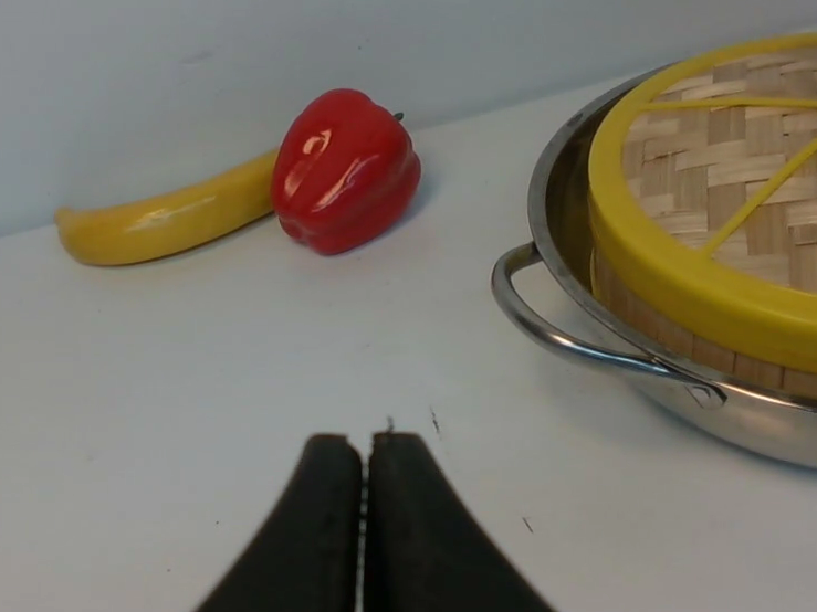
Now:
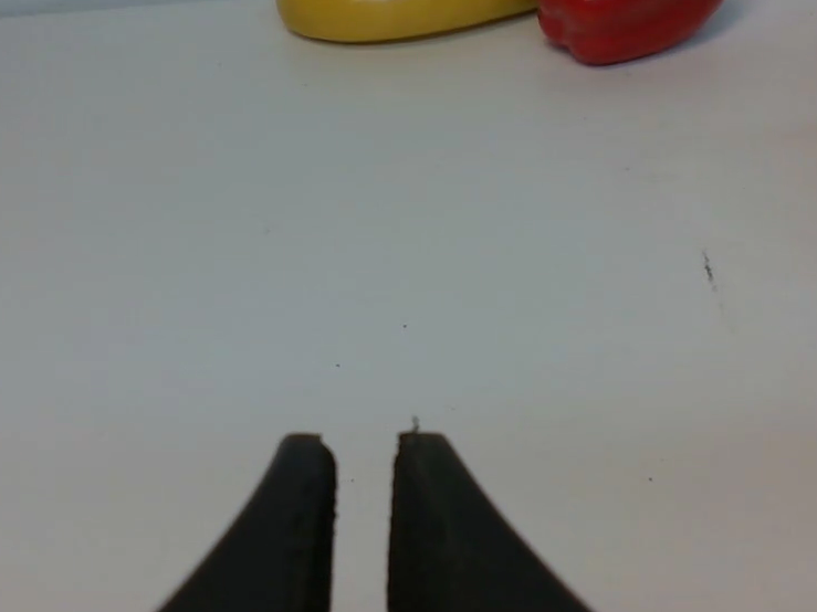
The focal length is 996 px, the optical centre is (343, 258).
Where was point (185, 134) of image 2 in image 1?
[1, 377]
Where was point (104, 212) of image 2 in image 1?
out of view
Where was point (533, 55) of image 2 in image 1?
[281, 251]
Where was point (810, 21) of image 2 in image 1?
[487, 188]
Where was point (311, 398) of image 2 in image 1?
[150, 603]
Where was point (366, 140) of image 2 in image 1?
[159, 356]
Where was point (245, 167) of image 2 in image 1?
[60, 400]
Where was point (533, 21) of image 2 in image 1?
[277, 222]
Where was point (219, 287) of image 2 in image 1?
[57, 520]
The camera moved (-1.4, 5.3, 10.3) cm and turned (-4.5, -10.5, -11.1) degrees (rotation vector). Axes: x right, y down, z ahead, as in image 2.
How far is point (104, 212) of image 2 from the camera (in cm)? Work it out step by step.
Same point in image 1: out of view, so can't triangulate
Depth ≈ 42.3 cm
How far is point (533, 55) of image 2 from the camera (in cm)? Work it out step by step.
Same point in image 1: (281, 251)
Lens distortion: small
Without the rotation = (281, 251) rotated by (4.5, 10.5, 11.1) degrees = (473, 178)
Shift in y = 178 - 55 = 123 px
Pixels from centre = 178 - 258 = -80 px
Depth = (focal length · move down - pixels from centre · move ahead) / shift = (996 · 5.3 - (-80) · 10.3) / 123 = (5278.8 - (-824)) / 123 = 6102.8 / 123 = 49.6 cm
